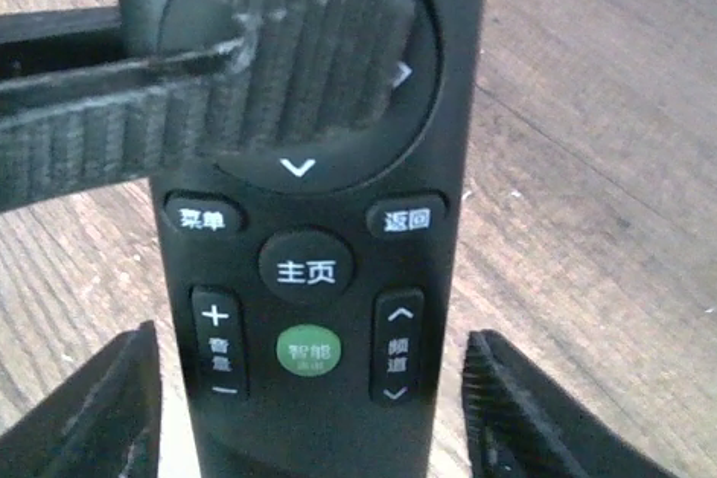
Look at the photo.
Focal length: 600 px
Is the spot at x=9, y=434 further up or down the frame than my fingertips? down
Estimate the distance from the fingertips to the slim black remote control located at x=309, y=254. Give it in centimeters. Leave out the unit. 2.9
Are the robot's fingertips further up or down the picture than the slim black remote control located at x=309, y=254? down
